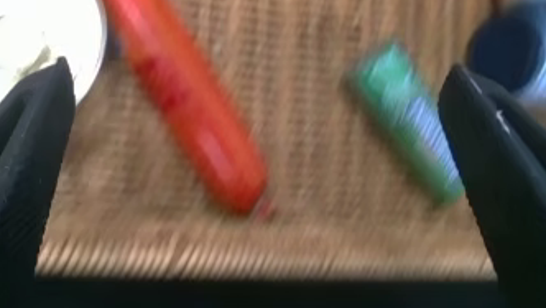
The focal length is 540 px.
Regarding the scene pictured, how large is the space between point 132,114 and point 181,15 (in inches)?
1.95

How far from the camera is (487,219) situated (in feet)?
0.381

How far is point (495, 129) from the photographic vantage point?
4.35 inches

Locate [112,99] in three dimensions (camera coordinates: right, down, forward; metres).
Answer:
(-0.068, -0.023, 0.219)

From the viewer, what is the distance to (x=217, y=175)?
0.721 ft

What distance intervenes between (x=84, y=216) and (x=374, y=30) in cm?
16.9

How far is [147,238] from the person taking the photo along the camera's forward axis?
0.173 metres

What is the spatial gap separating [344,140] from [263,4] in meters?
0.078

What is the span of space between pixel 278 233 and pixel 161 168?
5.6 cm

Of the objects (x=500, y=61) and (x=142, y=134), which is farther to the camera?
(x=500, y=61)

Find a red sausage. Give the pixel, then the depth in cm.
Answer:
(147, 46), 20.2 cm

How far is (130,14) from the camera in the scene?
199 millimetres

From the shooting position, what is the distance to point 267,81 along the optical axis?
250 mm

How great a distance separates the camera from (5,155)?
0.093 meters

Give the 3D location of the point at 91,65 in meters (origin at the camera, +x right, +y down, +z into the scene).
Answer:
(-0.063, -0.031, 0.179)

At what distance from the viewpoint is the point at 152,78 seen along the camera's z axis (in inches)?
8.15

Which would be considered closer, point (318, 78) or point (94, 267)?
point (94, 267)

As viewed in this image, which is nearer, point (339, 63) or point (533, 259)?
point (533, 259)

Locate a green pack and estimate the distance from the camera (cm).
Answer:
[408, 121], 25.8 cm
